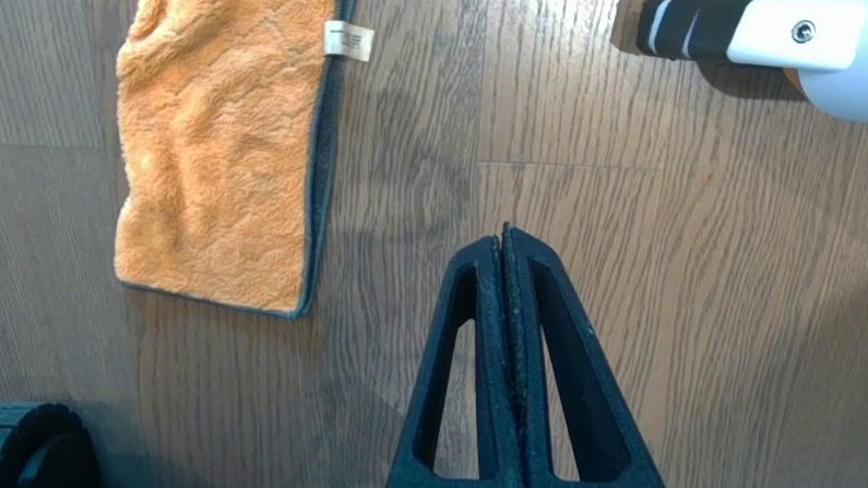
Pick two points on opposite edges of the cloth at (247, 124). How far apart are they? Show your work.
Physical size ~ 14.0 cm
Edges: (118, 108), (334, 136)
Size in pixels = sqrt((334 - 118)**2 + (136 - 108)**2) = 218 px
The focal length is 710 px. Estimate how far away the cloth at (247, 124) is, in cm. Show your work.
Distance from the camera = focal length * physical size / size in pixels = 710 * 14.0 / 218 = 45.6 cm
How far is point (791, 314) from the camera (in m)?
0.504
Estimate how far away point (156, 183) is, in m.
0.471
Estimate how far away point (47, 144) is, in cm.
47.4
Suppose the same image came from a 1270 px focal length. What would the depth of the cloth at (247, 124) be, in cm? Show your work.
Distance from the camera = focal length * physical size / size in pixels = 1270 * 14.0 / 218 = 81.6 cm
